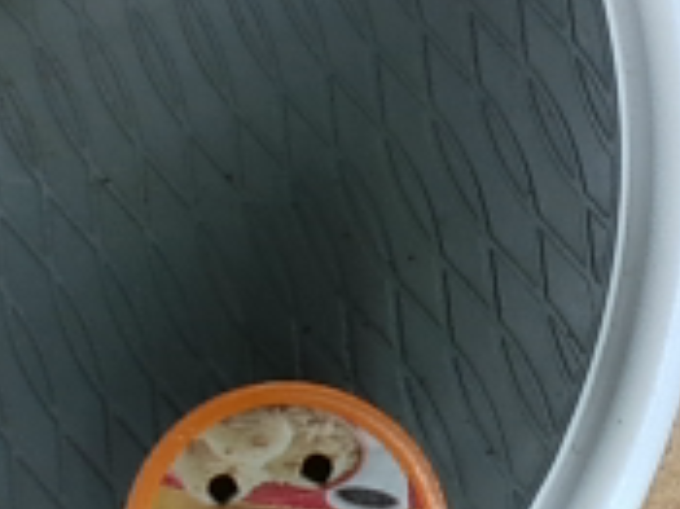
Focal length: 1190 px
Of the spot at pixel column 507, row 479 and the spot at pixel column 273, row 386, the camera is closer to the spot at pixel column 273, row 386.
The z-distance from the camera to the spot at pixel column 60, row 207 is 23 centimeters.
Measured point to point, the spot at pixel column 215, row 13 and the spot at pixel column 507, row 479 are 11 centimeters apart.
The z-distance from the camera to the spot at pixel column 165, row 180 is 23 centimeters.
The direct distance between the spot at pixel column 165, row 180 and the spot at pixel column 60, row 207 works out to 2 centimeters.
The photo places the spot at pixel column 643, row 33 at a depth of 22 centimeters.
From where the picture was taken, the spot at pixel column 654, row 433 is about 22 centimeters away.
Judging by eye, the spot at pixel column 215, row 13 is 23 centimeters from the camera.
